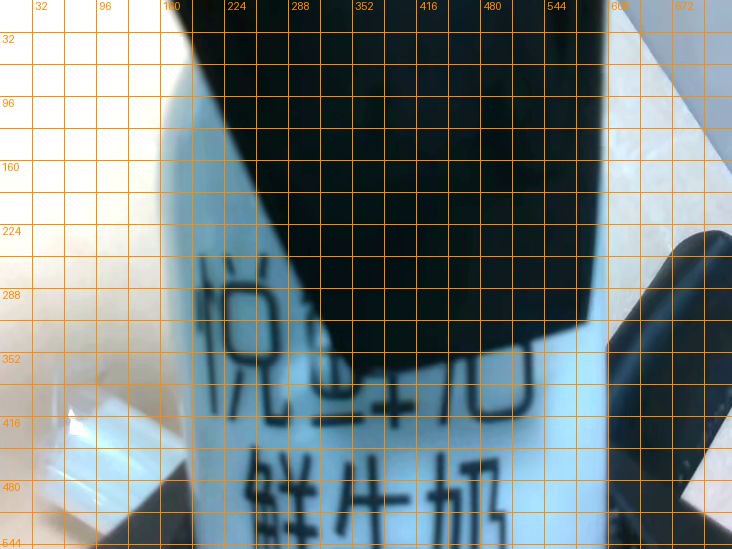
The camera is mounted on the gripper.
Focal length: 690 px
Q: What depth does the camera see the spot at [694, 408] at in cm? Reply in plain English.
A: The spot at [694, 408] has a depth from the camera of 35.6 cm.
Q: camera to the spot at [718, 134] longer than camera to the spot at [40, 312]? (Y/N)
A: Y.
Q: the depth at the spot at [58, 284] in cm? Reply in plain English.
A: The image puts the spot at [58, 284] at a depth of 33.2 cm.
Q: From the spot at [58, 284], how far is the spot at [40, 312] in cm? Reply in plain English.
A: A straight line from the spot at [58, 284] to the spot at [40, 312] would be 1.6 cm long.
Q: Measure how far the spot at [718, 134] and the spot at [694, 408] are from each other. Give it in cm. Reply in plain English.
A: Measured point to point, the spot at [718, 134] and the spot at [694, 408] are 18.9 cm apart.
